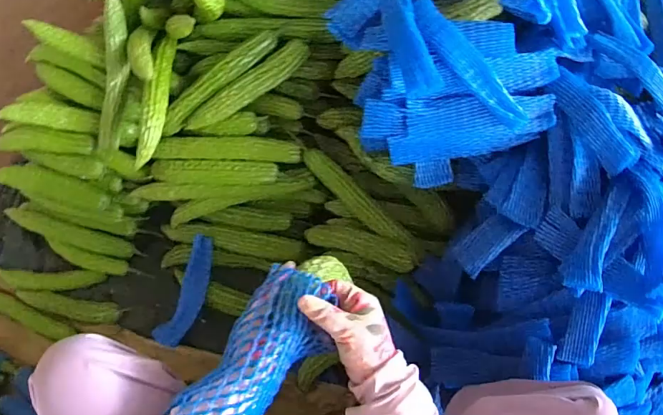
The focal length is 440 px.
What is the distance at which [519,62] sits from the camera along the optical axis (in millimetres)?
584

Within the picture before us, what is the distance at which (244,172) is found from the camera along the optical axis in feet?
2.501

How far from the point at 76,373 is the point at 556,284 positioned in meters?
0.597

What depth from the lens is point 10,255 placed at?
0.824m

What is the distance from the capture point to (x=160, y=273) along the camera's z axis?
2.808ft

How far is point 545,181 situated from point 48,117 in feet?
2.834

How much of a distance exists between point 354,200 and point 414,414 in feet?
1.422

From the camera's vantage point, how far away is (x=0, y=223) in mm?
855

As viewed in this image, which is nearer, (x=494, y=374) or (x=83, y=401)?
(x=83, y=401)

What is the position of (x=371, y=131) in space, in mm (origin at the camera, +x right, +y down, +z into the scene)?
(60, -108, 638)

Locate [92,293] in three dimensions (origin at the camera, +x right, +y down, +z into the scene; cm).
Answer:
(-49.9, 20.0, 83.4)

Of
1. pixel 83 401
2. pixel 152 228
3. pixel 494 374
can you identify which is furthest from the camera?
pixel 152 228

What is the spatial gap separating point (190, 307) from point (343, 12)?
1.908ft

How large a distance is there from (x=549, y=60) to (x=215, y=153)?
0.586 m

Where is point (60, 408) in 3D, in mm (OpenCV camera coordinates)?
(-252, 214, 349)

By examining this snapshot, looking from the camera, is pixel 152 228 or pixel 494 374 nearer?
pixel 494 374

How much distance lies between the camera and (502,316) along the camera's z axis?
59.5 cm

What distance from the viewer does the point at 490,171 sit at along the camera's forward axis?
642mm

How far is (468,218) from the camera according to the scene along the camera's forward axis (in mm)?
733

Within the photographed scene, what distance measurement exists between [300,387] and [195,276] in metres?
0.289

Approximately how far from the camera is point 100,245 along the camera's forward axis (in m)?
0.801

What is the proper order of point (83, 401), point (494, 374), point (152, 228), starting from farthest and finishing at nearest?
1. point (152, 228)
2. point (494, 374)
3. point (83, 401)
